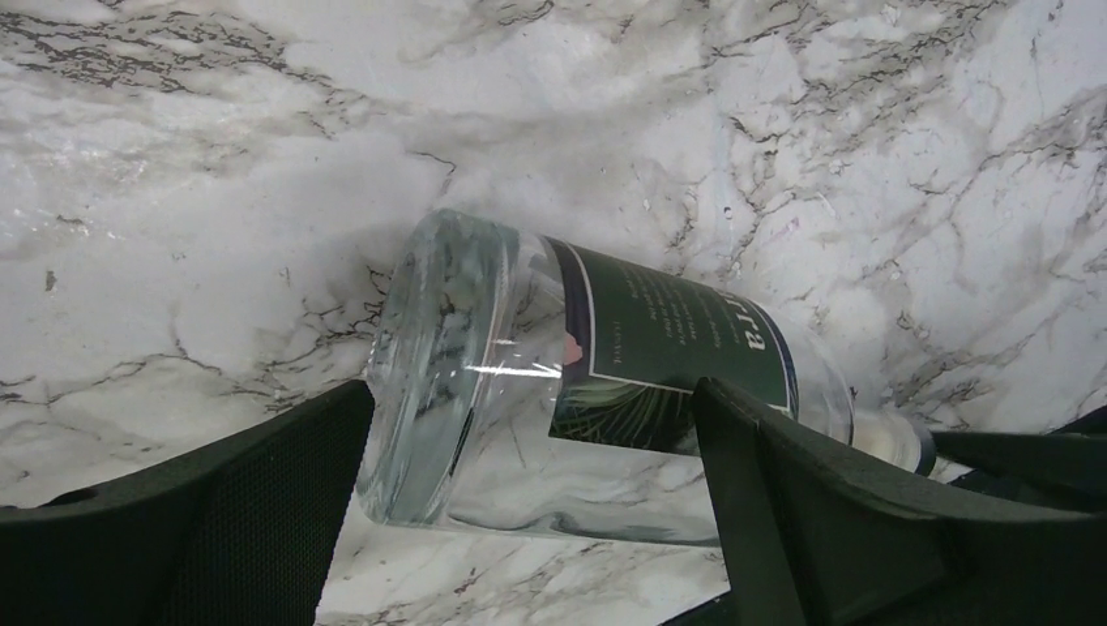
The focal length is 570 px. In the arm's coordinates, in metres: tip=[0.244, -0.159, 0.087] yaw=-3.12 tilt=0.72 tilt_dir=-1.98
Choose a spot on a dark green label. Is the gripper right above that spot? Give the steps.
Dark green label: pixel (658, 331)
Where the gripper would land: (531, 391)
Offset right in the image: about 0.036 m
Offset up in the image: about 0.013 m
Image right, in the arm's axes = (cos(yaw), sin(yaw)) = (cos(-3.12), sin(-3.12)) = (-1.000, -0.022)
Image up, in the arm's axes = (-sin(yaw), cos(yaw)) = (0.022, -1.000)
Move = offset right * image right + offset up * image up = 0.036 * (-1.000, -0.022) + 0.013 * (0.022, -1.000) = (-0.036, -0.014) m
New position = tip + move = (0.244, -0.159) + (-0.036, -0.014) = (0.208, -0.173) m
Distance to move = sqrt((-0.036)^2 + (-0.014)^2) = 0.039 m
Lined up (within 0.02 m)? 0.039 >= 0.02, so no
